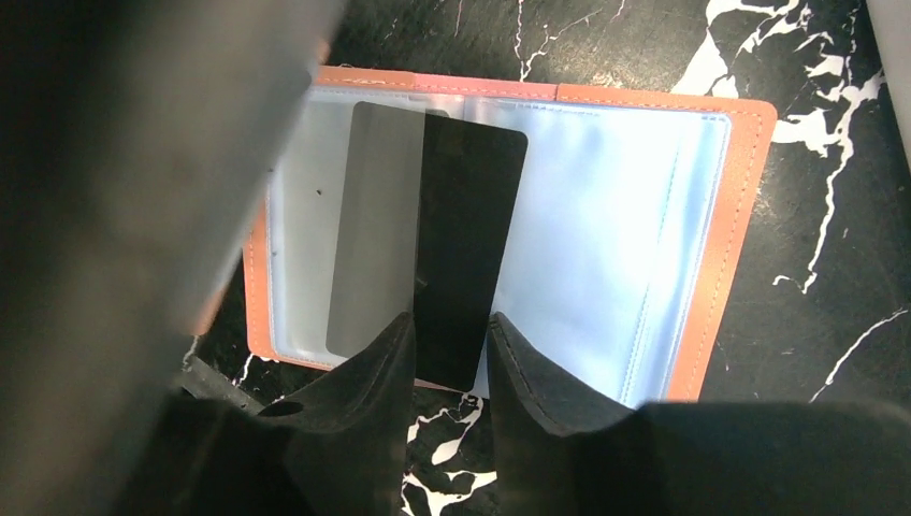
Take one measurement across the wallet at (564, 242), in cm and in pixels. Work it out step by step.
Real size ≈ 15.5 cm
Endpoints: (258, 216), (737, 258)
Size in the image = √((737 − 258)² + (258 − 216)²) = 481 px
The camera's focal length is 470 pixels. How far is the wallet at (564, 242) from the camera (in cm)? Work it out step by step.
Depth = focal length × real size ÷ size in the image = 470 × 15.5 ÷ 481 = 15.1 cm
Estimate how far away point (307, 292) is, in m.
0.165
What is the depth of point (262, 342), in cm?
17.6
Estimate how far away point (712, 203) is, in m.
0.136
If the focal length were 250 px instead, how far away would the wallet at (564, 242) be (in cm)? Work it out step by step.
Depth = focal length × real size ÷ size in the image = 250 × 15.5 ÷ 481 = 8.1 cm
